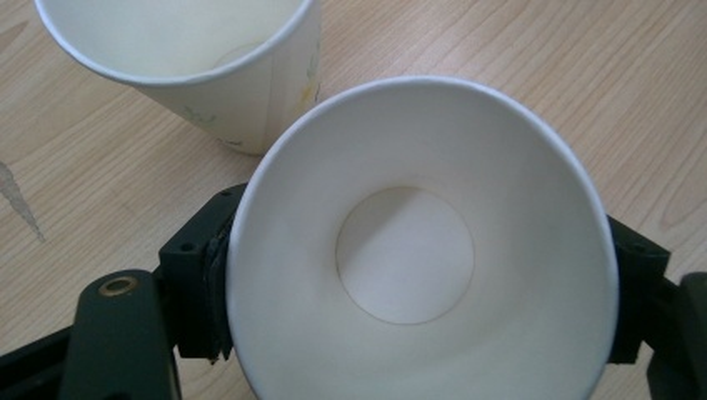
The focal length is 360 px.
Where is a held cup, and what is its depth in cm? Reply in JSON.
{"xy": [421, 250], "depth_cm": 12.1}
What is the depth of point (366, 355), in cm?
9.4
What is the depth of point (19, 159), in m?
0.16
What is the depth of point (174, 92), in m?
0.08
